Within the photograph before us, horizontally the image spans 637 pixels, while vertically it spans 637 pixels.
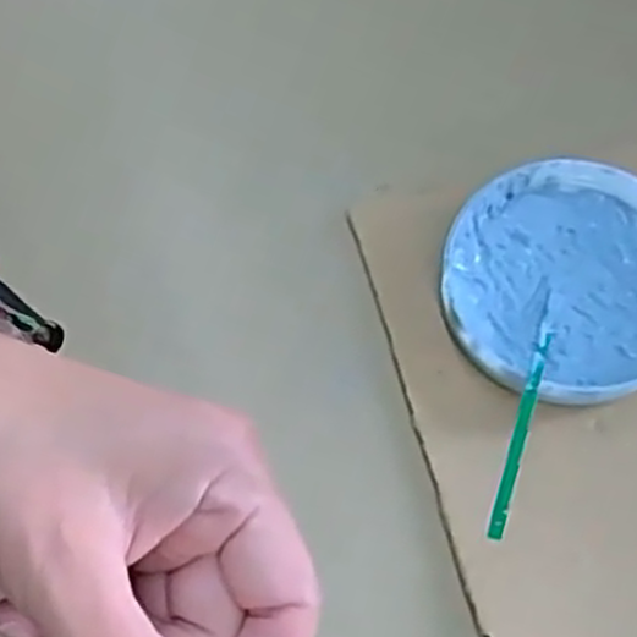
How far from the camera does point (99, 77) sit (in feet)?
1.569

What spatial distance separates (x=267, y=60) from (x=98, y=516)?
336 mm

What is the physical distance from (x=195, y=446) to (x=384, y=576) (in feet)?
0.447

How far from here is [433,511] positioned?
0.353 m

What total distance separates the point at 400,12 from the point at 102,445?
0.347 metres

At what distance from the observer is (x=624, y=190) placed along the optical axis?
1.329 feet

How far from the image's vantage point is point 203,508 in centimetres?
22.6

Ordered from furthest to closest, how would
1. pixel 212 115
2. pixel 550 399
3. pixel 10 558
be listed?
pixel 212 115 → pixel 550 399 → pixel 10 558

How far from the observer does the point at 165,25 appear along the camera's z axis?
0.498 meters

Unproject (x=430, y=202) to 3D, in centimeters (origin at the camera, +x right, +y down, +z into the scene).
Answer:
(4.7, -4.7, 41.2)

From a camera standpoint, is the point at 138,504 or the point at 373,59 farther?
the point at 373,59

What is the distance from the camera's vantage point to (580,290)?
0.397 m

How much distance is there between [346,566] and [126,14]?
12.18 inches

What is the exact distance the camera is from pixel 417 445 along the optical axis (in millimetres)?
364

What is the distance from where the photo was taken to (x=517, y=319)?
1.276ft

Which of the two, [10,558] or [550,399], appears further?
[550,399]

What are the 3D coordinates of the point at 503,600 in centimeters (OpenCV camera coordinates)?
(6.7, 10.3, 33.7)

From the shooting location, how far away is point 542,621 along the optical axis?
0.335m

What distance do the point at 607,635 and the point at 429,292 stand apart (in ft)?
0.489

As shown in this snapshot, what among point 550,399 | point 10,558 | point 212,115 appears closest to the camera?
point 10,558

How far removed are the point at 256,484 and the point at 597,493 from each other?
180mm

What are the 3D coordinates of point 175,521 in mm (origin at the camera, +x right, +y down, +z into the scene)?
(-35, 50, 224)

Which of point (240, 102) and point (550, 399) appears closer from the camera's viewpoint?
point (550, 399)
